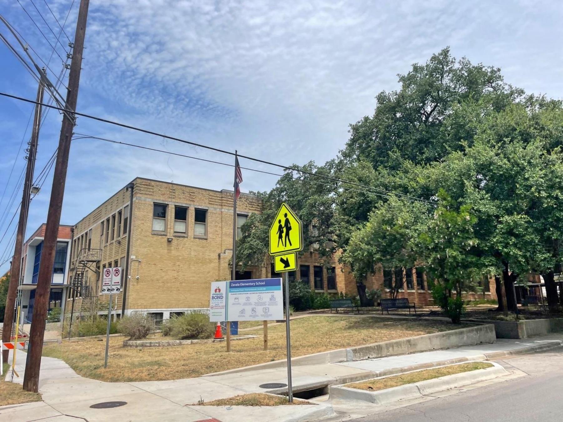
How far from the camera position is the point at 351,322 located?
1997 centimetres

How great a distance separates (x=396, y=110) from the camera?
26469 millimetres

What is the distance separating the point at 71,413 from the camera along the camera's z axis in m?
7.26

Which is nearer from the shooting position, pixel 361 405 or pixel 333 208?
pixel 361 405

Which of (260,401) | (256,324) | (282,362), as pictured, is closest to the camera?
(260,401)

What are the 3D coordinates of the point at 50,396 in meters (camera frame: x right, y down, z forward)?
(-4.62, 3.71, 8.66)

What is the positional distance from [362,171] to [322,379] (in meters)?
16.0

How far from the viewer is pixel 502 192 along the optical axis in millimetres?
16609

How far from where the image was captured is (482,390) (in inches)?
343

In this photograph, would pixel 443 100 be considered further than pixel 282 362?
Yes

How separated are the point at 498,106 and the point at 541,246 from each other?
11858 millimetres

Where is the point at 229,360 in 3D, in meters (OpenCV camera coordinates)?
(-1.43, 4.14, 11.98)

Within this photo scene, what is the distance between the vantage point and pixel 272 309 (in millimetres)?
13234

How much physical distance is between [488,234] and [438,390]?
9020mm

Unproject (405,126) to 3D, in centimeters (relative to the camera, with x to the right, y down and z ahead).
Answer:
(746, -508, 2608)

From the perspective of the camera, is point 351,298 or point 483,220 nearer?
point 483,220

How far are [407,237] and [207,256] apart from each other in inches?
612

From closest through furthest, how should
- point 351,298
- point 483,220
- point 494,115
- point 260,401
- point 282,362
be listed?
point 260,401 < point 282,362 < point 483,220 < point 494,115 < point 351,298

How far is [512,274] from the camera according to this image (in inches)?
807

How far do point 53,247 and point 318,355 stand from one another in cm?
726

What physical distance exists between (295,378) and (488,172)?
1180 centimetres

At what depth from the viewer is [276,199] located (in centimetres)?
3067

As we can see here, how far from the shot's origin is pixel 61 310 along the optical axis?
123 ft
